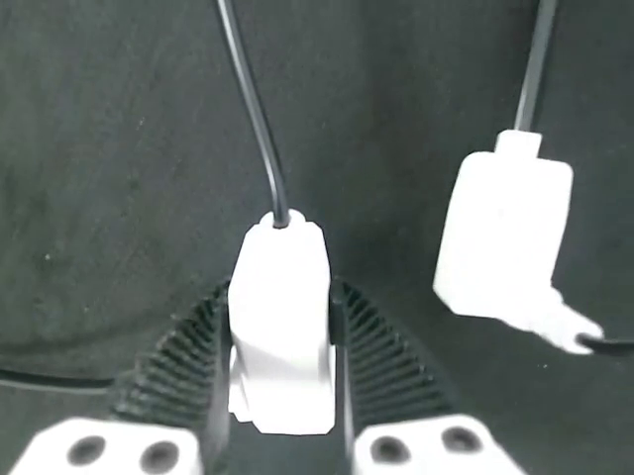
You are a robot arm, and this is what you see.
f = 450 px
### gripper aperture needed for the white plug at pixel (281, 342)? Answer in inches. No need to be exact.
Probably around 1 inch.

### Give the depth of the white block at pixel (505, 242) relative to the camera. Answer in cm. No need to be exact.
I'd estimate 12 centimetres.

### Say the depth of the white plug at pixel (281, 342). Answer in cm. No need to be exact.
About 11 centimetres from the camera.

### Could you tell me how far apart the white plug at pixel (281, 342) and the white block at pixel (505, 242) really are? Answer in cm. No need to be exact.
approx 7 centimetres

